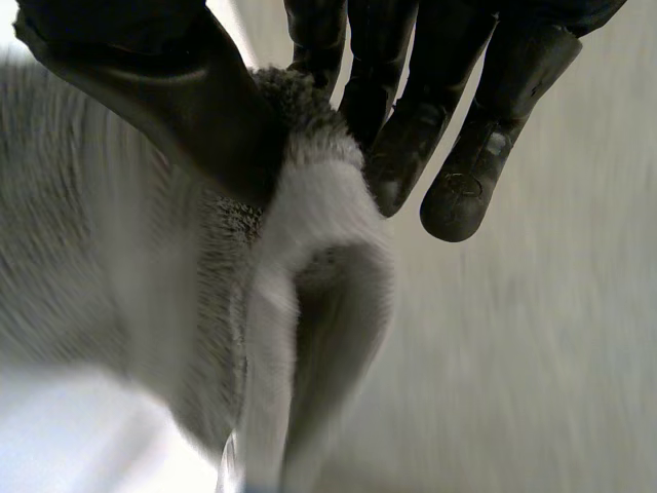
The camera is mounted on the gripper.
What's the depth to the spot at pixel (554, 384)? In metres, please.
0.771 m.

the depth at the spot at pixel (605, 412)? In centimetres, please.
76.7 cm.

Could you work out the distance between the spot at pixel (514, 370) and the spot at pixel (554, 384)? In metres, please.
0.079 m.

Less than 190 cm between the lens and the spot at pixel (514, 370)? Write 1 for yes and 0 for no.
1

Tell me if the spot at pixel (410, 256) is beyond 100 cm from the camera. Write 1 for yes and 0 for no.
0

